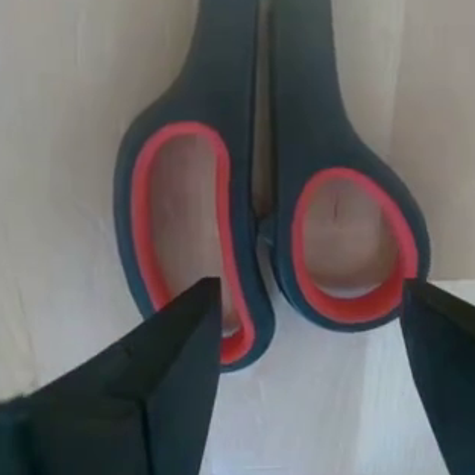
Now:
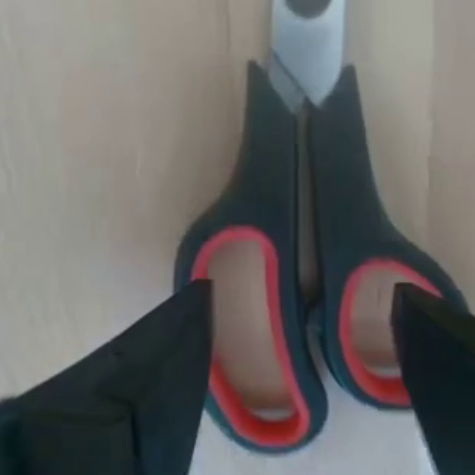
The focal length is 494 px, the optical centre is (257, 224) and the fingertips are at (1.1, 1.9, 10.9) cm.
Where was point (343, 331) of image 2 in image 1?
[296, 247]
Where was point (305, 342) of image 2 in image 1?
[255, 256]
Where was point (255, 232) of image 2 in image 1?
[207, 130]
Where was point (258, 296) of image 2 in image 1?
[206, 200]
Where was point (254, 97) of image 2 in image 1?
out of view
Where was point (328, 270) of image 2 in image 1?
[283, 177]
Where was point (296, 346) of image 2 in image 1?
[246, 263]
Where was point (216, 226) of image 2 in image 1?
[164, 121]
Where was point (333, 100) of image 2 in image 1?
out of view
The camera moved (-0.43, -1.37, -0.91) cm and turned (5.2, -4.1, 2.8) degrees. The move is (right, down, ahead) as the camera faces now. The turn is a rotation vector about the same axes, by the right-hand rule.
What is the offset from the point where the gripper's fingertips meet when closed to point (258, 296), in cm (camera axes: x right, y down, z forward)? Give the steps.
Same point in image 1: (206, 200)
Lens distortion: small
Corrected for the turn = (206, 200) rotated by (-5.2, 4.1, -2.8) degrees = (242, 247)
Parallax in y = 247 − 296 = -49 px
Pixels from centre = 247 − 224 = 23 px
Depth = (focal length × move down − pixels from centre × move ahead) ÷ parallax = (494 × (-1.37) − 23 × (-0.91)) ÷ (-49) = (-676.78 − (-20.93)) ÷ (-49) = -655.85 ÷ (-49) = 13.4 cm
Right of the camera = (x − centre x) × depth ÷ focal length = (258 − 257) × 13.4 ÷ 494 = 0.0 cm
Down from the camera = (y − centre y) × depth ÷ focal length = (296 − 224) × 13.4 ÷ 494 = 2.0 cm
From the fingertips = (right, down, depth) − fingertips = (0.0, 2.0, 13.4) − (1.1, 1.9, 10.9) = (-1.1, 0.1, 2.5) cm
If I closed now, would that point be between the fingertips? no
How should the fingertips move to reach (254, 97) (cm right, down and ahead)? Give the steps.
Same point in image 1: out of view, so can't triangulate
Depth by eye ≈ 11.1 cm
Right of the camera = (x − centre x) × depth ÷ focal length = (254 − 257) × 11.1 ÷ 494 = -0.1 cm
Down from the camera = (y − centre y) × depth ÷ focal length = (97 − 224) × 11.1 ÷ 494 = -2.9 cm
From the fingertips = (right, down, depth) − fingertips = (-0.1, -2.9, 11.1) − (1.1, 1.9, 10.9) = (-1.2, -4.8, 0.2) cm
If I closed now, would that point be between the fingertips? no
